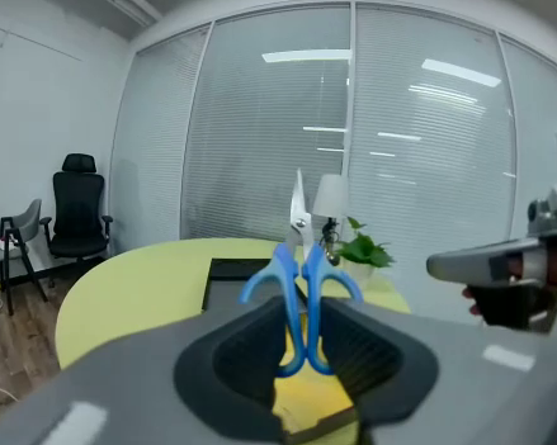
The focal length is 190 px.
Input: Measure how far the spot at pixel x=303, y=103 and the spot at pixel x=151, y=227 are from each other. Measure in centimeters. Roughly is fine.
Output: 147 centimetres
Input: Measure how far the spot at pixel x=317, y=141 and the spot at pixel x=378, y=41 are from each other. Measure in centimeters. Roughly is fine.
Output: 78 centimetres
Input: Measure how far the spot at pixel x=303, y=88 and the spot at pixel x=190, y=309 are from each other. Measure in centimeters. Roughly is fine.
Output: 118 centimetres
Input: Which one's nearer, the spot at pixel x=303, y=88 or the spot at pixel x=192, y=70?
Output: The spot at pixel x=303, y=88
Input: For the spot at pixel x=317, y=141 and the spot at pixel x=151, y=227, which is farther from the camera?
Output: The spot at pixel x=151, y=227
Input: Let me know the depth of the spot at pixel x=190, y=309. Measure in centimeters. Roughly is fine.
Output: 42 centimetres
